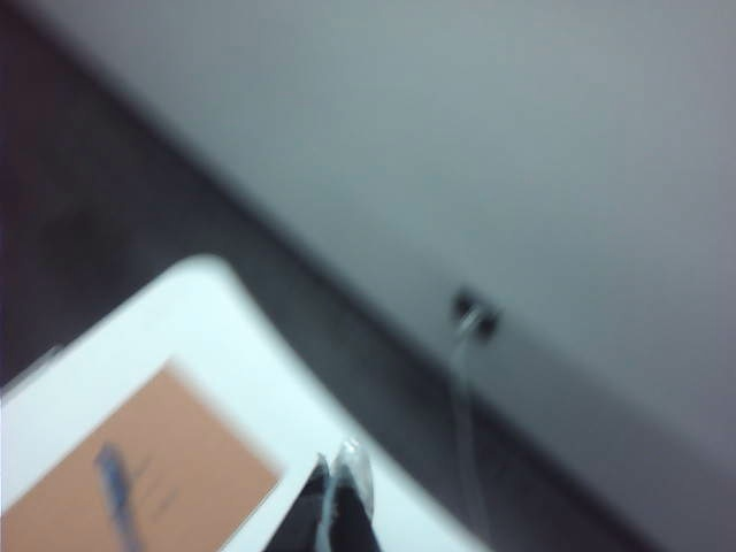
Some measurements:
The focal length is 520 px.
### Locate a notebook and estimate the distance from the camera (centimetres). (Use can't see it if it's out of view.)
138,470, 49 centimetres

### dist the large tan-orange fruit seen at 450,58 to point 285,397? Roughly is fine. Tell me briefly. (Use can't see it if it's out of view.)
can't see it

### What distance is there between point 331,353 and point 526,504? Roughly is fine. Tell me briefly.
Best guess: 55 centimetres.

